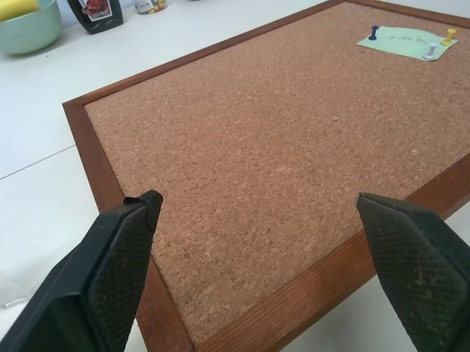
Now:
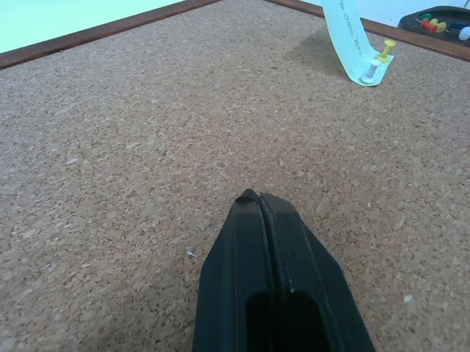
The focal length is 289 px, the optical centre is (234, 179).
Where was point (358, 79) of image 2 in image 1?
[421, 57]
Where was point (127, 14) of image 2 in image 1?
[263, 22]
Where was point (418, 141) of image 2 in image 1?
[451, 90]
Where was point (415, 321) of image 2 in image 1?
[415, 158]
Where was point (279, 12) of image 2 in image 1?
[372, 14]
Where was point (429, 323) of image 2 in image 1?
[422, 159]
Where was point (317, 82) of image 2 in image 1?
[391, 59]
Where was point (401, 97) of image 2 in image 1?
[451, 66]
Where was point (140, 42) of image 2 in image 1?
[275, 40]
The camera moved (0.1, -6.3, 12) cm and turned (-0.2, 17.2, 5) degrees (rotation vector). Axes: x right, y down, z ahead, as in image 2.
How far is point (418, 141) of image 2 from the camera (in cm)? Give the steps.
Match in image 1: (451, 90)
Lens distortion: small
Without the rotation = (451, 90) rotated by (0.2, -17.2, -5) degrees = (331, 90)
Disparity in x = 331 - 418 = -87 px
Pixels from centre = 331 - 234 = 97 px
Depth = (focal length * move right - pixels from centre * move ahead) / disparity = (289 * 0.1 - 97 * 12) / (-87) = (28.9 - 1164) / (-87) = -1135.1 / (-87) = 13.0 cm
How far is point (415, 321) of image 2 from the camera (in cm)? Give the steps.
Match in image 1: (415, 158)
Lens distortion: small
Without the rotation = (415, 158) rotated by (0.2, -17.2, -5) degrees = (309, 149)
Disparity in y = 149 - 321 = -172 px
Pixels from centre = 149 - 179 = -30 px
Depth = (focal length * move down - pixels from centre * move ahead) / disparity = (289 * (-6.3) - (-30) * 12) / (-172) = (-1820.7 - (-360)) / (-172) = -1460.7 / (-172) = 8.5 cm
